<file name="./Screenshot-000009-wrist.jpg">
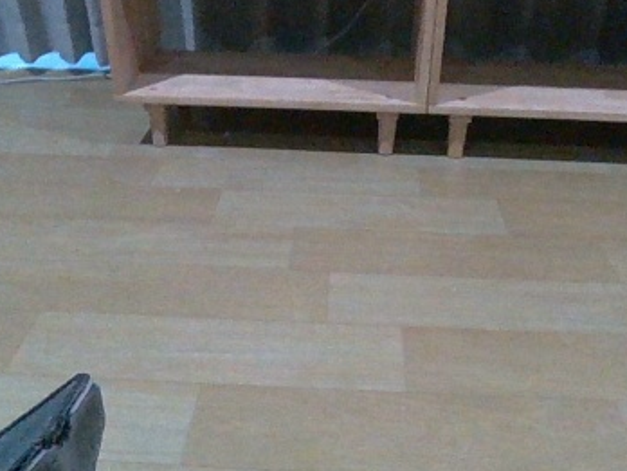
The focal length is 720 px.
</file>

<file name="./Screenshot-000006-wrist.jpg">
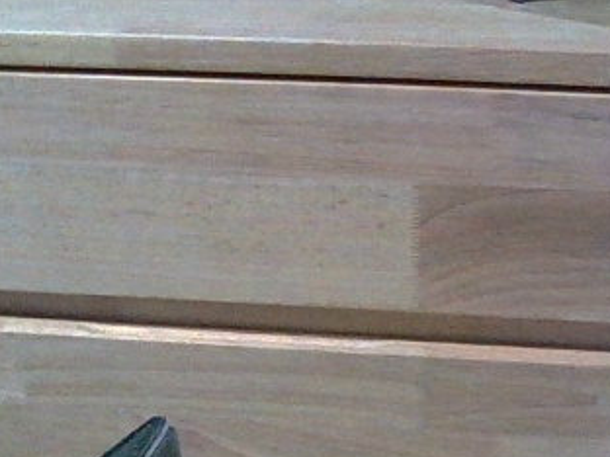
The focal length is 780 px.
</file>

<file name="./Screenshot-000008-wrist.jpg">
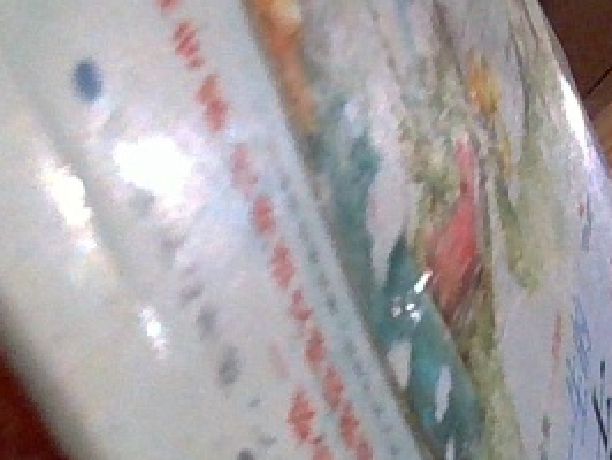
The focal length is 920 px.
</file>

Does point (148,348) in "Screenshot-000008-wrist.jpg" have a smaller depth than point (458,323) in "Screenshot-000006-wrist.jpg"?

Yep

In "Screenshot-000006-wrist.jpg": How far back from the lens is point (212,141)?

0.413 metres

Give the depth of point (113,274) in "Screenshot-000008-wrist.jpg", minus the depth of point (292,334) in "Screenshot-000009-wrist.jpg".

-0.864 metres

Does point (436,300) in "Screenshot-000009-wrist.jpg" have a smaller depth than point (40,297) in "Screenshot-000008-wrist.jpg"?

Nope

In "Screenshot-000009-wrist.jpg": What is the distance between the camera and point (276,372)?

0.865 metres

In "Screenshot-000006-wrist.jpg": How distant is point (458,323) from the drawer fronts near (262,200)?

0.132 metres

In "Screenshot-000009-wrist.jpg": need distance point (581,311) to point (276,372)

0.429 metres

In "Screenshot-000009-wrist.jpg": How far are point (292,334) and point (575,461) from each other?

0.368 metres

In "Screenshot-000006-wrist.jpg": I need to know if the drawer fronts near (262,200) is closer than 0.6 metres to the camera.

Yep

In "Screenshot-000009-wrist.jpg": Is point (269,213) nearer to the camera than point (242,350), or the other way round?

Point (242,350)

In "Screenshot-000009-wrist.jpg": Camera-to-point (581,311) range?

0.974 metres

